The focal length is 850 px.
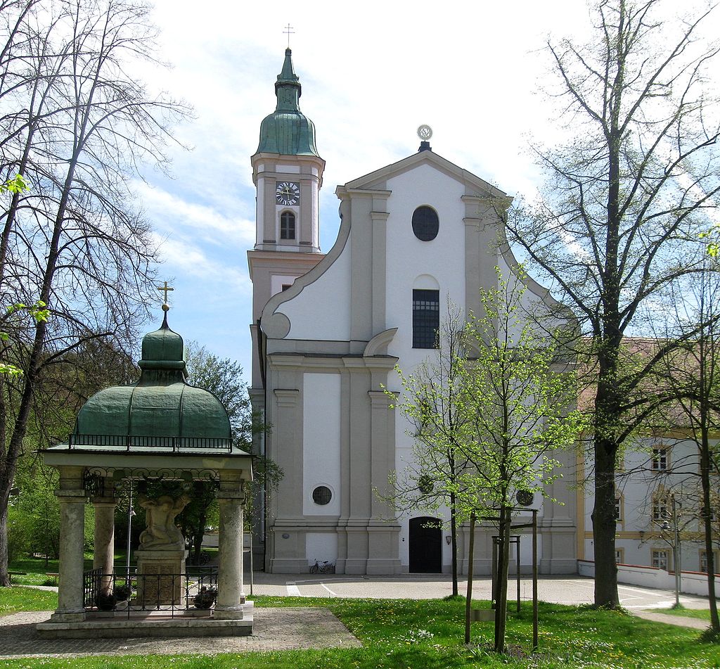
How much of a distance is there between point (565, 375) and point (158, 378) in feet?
26.4

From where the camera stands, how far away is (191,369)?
136 ft

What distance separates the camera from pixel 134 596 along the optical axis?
17.0 meters

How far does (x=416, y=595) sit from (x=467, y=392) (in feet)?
40.6

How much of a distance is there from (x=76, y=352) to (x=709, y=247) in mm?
14923

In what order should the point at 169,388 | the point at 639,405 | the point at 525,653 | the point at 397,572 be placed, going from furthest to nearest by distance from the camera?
1. the point at 397,572
2. the point at 639,405
3. the point at 169,388
4. the point at 525,653

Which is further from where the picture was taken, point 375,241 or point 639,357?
point 375,241

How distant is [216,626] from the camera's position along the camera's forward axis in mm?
13727

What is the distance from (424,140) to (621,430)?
20.2 m

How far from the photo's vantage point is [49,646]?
1257 centimetres

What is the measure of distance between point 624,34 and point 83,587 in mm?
16606

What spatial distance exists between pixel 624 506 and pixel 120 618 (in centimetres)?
2601

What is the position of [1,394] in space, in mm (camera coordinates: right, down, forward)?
(-8453, 1424, 19922)

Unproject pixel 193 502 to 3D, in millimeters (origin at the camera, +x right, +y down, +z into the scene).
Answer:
(-6530, 6599, 33219)

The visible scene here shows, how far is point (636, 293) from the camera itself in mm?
19078

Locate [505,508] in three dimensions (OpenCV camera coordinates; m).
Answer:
(2.18, 2.60, 12.66)

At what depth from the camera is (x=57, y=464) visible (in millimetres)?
13547

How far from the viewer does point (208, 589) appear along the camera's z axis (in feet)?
50.4

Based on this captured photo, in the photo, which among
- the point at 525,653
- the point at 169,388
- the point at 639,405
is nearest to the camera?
the point at 525,653

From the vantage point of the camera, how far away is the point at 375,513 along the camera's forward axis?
3164 cm

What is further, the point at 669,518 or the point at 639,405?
the point at 669,518

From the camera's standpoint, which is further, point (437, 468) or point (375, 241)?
point (375, 241)

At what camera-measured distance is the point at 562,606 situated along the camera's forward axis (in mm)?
19875
